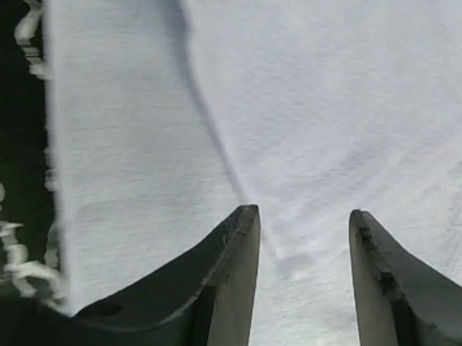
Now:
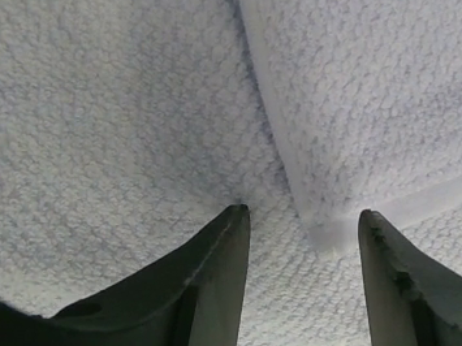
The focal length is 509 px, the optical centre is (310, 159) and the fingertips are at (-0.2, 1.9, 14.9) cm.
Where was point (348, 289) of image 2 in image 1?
[315, 300]
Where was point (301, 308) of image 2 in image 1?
[287, 318]
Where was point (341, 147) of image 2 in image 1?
[291, 205]
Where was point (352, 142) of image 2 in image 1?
[297, 200]
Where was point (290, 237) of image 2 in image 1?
[270, 269]
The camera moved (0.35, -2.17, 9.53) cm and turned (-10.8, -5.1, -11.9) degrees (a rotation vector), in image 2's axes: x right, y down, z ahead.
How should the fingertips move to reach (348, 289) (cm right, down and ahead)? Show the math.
In image 1: (315, 300)
Lens distortion: small
With the camera's turn undone = (315, 300) rotated by (10.8, 5.1, 11.9) degrees = (341, 204)
Parallax in y = 204 - 289 = -85 px
Pixels from centre = 204 - 159 = 45 px
Depth = (focal length * move down - pixels from centre * move ahead) / parallax = (509 * (-2.17) - 45 * 9.53) / (-85) = (-1104.53 - 428.85) / (-85) = -1533.38 / (-85) = 18.0 cm
Right of the camera = (x - centre x) * depth / focal length = (348 - 310) * 18.0 / 509 = 1.3 cm
Down from the camera = (y - centre y) * depth / focal length = (289 - 159) * 18.0 / 509 = 4.6 cm
Offset = (right, down, depth) - fingertips = (1.3, 4.6, 18.0) - (-0.2, 1.9, 14.9) = (1.5, 2.7, 3.1) cm
If I closed now, would that point be between the fingertips? no
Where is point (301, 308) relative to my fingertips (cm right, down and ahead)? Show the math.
In image 1: (287, 318)
Lens distortion: small
With the camera's turn undone = (287, 318) rotated by (10.8, 5.1, 11.9) degrees = (311, 215)
Parallax in y = 215 - 308 = -93 px
Pixels from centre = 215 - 159 = 56 px
Depth = (focal length * move down - pixels from centre * move ahead) / parallax = (509 * (-2.17) - 56 * 9.53) / (-93) = (-1104.53 - 533.68) / (-93) = -1638.21 / (-93) = 17.6 cm
Right of the camera = (x - centre x) * depth / focal length = (301 - 310) * 17.6 / 509 = -0.3 cm
Down from the camera = (y - centre y) * depth / focal length = (308 - 159) * 17.6 / 509 = 5.2 cm
Offset = (right, down, depth) - fingertips = (-0.3, 5.2, 17.6) - (-0.2, 1.9, 14.9) = (-0.1, 3.3, 2.7) cm
If I closed now, would that point be between the fingertips? no
